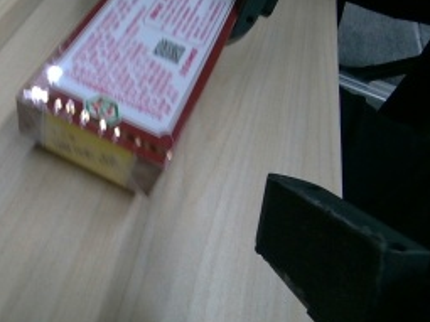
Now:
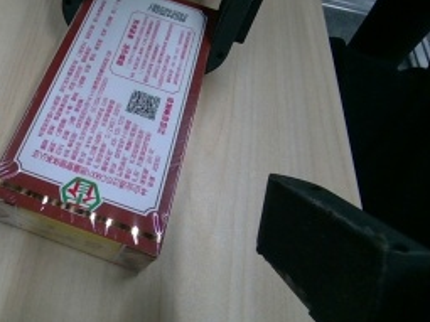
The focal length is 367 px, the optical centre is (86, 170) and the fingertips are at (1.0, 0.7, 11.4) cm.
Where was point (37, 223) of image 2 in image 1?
[60, 133]
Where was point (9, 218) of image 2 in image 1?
[35, 129]
